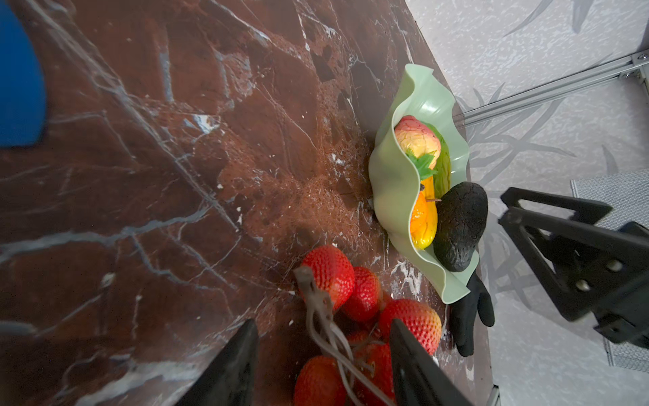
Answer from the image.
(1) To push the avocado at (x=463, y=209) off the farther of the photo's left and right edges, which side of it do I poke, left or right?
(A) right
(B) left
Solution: (A)
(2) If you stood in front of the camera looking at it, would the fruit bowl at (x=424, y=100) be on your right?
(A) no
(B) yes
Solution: (A)
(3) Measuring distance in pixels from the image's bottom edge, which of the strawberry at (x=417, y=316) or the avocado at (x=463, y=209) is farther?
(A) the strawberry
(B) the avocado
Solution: (B)
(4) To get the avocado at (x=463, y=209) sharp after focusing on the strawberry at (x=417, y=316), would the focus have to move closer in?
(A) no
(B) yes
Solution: (A)
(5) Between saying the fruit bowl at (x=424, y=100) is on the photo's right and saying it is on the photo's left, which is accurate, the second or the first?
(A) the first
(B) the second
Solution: (A)
